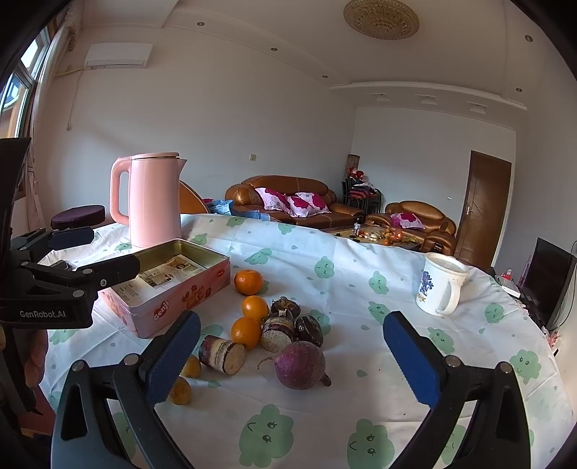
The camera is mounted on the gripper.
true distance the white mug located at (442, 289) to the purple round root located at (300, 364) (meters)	0.29
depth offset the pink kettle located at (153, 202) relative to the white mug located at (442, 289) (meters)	0.09
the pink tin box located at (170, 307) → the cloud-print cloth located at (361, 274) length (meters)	0.37
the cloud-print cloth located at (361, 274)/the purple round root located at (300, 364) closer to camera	purple round root
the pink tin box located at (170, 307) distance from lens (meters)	0.25
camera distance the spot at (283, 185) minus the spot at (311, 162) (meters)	-0.63
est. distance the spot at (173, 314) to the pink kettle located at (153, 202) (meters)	0.28
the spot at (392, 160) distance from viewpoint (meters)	3.87
